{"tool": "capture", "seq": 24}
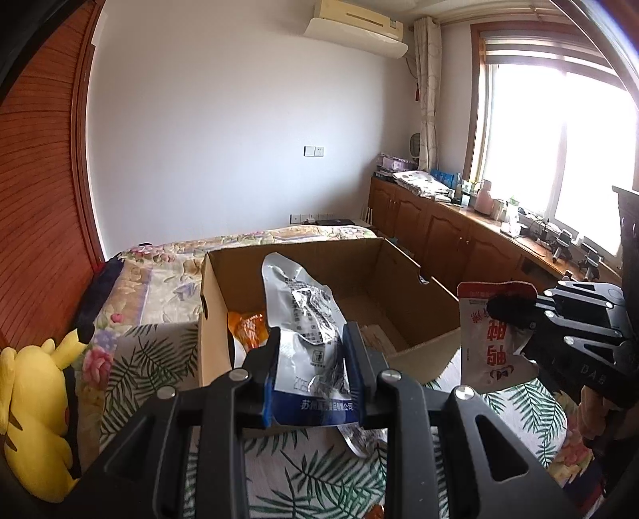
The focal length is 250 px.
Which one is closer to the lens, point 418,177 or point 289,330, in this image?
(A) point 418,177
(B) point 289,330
B
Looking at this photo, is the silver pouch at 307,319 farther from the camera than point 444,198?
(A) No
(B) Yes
A
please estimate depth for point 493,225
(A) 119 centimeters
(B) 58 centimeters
A
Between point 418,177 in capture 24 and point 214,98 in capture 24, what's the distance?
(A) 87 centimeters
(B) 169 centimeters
B
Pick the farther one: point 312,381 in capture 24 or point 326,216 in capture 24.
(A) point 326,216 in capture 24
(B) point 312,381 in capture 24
A
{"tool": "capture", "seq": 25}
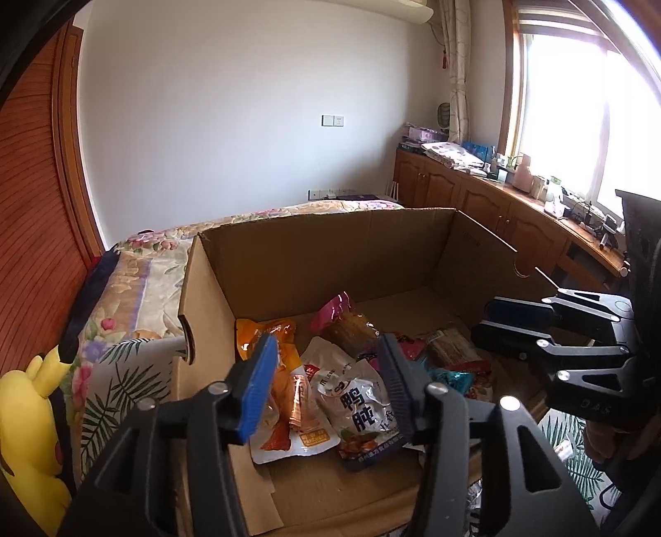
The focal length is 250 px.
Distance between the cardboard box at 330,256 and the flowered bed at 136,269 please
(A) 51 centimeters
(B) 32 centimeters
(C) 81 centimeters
C
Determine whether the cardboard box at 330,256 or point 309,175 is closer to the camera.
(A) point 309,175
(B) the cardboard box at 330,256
B
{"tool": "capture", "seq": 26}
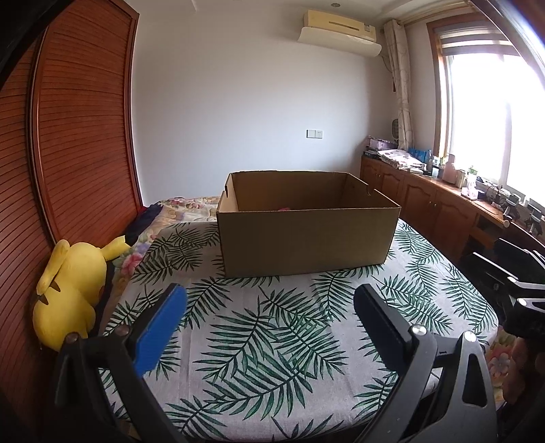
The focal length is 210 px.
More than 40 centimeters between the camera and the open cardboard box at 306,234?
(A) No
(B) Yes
A
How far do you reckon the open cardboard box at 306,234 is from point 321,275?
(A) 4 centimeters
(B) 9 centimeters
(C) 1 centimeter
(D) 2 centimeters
B
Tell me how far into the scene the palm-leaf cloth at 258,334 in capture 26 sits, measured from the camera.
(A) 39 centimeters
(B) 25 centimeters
B
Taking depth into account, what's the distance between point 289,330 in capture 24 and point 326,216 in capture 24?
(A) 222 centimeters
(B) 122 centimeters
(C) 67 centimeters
A
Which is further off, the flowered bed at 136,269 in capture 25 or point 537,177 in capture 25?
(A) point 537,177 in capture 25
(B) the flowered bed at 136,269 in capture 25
A
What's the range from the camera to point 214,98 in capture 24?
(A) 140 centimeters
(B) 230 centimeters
A
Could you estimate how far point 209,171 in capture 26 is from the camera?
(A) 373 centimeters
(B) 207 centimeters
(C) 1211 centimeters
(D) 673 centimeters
B
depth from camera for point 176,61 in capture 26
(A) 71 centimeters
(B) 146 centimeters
B
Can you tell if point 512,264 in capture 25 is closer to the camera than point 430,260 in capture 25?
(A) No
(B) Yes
B
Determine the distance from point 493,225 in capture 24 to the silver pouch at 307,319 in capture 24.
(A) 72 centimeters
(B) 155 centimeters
B
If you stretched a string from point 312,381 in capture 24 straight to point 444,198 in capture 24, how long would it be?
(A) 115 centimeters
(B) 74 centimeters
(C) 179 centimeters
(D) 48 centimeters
C
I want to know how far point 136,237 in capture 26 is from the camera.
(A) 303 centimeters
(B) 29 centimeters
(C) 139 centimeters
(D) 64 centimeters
D
